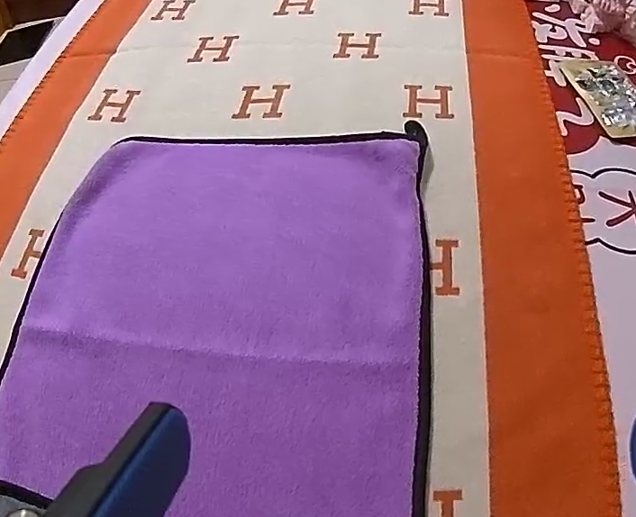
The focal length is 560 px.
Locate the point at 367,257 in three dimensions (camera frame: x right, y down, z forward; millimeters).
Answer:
(33, -1, 371)

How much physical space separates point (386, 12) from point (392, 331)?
0.384 metres

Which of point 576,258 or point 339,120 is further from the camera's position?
point 339,120

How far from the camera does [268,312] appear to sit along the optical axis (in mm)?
354

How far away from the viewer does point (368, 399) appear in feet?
1.038

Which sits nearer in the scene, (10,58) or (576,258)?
(576,258)

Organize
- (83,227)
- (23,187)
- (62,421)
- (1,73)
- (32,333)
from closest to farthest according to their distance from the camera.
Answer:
(62,421)
(32,333)
(83,227)
(23,187)
(1,73)

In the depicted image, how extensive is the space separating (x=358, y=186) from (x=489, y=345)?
0.152 metres

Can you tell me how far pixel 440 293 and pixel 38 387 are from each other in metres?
0.282

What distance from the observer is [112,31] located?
0.582 m

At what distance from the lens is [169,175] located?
430 mm

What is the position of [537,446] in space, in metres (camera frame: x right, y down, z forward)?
(0.125, 0.112, 0.292)

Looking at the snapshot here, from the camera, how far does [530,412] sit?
12.00 inches

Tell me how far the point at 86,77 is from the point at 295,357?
396 mm

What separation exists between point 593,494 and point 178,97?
46.7cm

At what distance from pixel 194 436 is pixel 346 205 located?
19.2 centimetres

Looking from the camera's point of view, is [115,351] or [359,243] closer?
[115,351]

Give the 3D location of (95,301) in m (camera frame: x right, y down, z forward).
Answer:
(-0.159, 0.030, 0.368)

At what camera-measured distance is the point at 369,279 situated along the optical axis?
36.2 centimetres

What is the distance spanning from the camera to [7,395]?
33.1cm

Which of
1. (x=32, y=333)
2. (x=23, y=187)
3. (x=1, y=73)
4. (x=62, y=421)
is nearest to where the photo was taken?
(x=62, y=421)

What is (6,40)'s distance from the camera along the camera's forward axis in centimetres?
205.3

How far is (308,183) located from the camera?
412 millimetres
